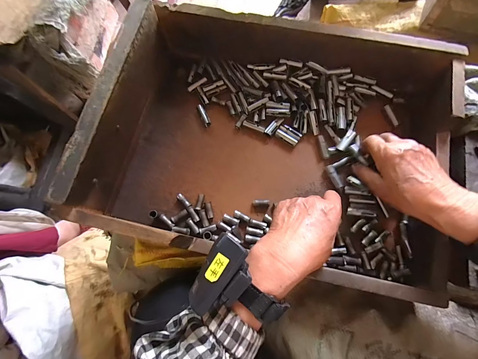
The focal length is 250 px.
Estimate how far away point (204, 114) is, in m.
0.402
